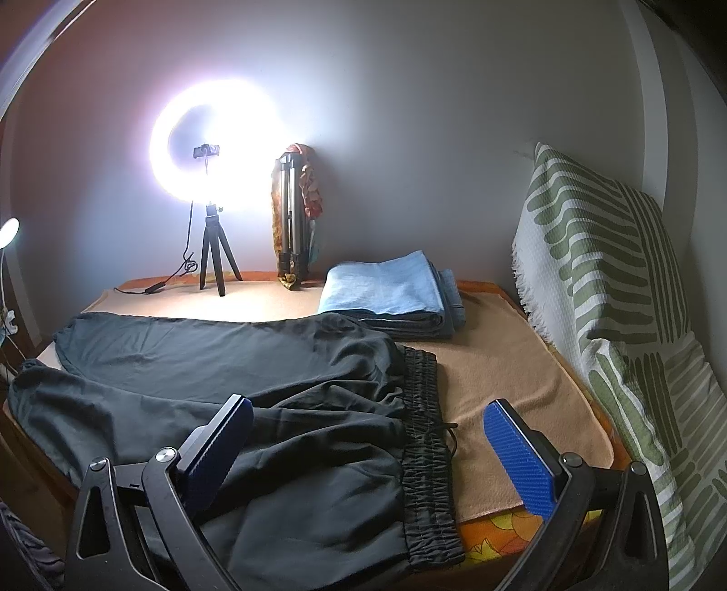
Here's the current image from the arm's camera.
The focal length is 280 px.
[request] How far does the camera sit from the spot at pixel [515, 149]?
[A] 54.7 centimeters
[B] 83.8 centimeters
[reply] A
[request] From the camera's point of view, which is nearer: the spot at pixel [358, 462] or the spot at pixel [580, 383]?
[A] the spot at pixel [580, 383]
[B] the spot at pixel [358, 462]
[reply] B
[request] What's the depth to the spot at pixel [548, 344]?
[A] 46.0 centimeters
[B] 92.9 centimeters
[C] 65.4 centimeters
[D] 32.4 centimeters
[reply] A
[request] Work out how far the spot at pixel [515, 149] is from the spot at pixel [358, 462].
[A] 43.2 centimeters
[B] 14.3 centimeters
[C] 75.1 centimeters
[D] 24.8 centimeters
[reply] C
